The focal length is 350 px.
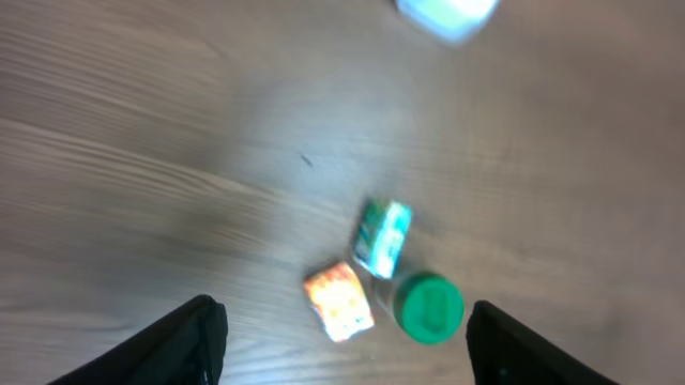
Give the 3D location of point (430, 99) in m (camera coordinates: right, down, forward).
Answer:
(0.101, -0.109, 0.406)

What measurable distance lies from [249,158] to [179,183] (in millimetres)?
73

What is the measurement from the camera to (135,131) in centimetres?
33.2

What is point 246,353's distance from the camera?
0.372 m

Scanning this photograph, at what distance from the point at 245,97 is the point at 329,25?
120 mm

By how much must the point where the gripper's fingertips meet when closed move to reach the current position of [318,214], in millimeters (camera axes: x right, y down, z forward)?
(-27, -11, 286)

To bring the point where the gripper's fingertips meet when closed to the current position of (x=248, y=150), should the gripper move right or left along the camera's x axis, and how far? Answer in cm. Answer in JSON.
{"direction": "left", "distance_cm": 9.7}

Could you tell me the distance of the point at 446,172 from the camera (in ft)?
1.367

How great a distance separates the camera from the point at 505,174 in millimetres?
437

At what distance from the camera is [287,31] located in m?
0.362

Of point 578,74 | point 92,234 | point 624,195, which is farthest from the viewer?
point 624,195

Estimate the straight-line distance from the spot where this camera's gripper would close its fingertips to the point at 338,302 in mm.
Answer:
282

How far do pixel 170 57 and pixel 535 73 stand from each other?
1.399 ft

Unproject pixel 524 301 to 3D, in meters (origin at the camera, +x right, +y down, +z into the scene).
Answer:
(0.239, 0.142, 0.457)

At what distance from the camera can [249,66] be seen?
355 millimetres

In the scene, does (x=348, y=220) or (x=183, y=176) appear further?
(x=348, y=220)

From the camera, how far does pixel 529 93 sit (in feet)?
1.442

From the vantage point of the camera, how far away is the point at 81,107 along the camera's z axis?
32.0 cm

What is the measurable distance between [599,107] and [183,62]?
1.714 feet

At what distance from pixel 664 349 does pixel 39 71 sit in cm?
86.4

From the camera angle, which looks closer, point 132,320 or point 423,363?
point 132,320

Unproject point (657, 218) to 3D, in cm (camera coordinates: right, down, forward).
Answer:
(46.2, 3.7, 50.7)

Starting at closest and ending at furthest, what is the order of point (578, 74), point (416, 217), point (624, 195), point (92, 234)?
point (92, 234), point (416, 217), point (578, 74), point (624, 195)

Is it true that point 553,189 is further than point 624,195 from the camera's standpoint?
No

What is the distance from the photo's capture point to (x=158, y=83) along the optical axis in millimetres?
335

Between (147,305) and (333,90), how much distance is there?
0.292 m

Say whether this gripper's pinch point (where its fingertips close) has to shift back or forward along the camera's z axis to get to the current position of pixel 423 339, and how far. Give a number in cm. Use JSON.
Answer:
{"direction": "forward", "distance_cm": 23.3}
